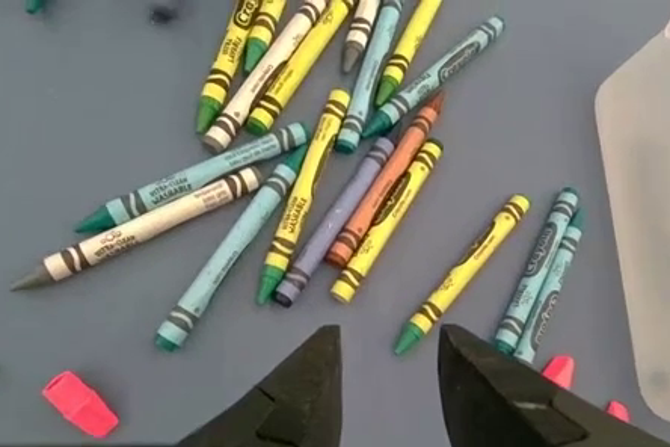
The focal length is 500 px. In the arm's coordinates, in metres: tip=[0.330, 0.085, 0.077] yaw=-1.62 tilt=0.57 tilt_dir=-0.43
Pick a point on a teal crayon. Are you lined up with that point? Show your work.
Teal crayon: pixel (174, 331)
Going straight down, the gripper lands at: (324, 351)
Error right in the picture ≈ -0.055 m
Error up in the picture ≈ 0.006 m
Picture right, in the arm's axes = (cos(yaw), sin(yaw)) = (cos(-1.62), sin(-1.62)) = (-0.049, -0.999)
Picture up, in the arm's axes = (-sin(yaw), cos(yaw)) = (0.999, -0.049)
Move = error right · picture right + error up · picture up = -0.055 · (-0.049, -0.999) + 0.006 · (0.999, -0.049) = (0.009, 0.055) m
New position = tip + move = (0.330, 0.085) + (0.009, 0.055) = (0.339, 0.140) m
Distance to move = √(0.009² + 0.055²) = 0.056 m
Lined up (within 0.02 m)? 0.056 ≥ 0.02, so no
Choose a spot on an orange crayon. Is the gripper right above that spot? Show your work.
Orange crayon: pixel (344, 246)
Going straight down, the gripper lands at: (324, 351)
Error right in the picture ≈ 0.006 m
Error up in the picture ≈ 0.039 m
Picture right, in the arm's axes = (cos(yaw), sin(yaw)) = (cos(-1.62), sin(-1.62)) = (-0.049, -0.999)
Picture up, in the arm's axes = (-sin(yaw), cos(yaw)) = (0.999, -0.049)
Move = error right · picture right + error up · picture up = 0.006 · (-0.049, -0.999) + 0.039 · (0.999, -0.049) = (0.039, -0.008) m
New position = tip + move = (0.330, 0.085) + (0.039, -0.008) = (0.369, 0.077) m
Distance to move = √(0.039² + (-0.008)²) = 0.040 m
Lined up (within 0.02 m)? 0.040 ≥ 0.02, so no
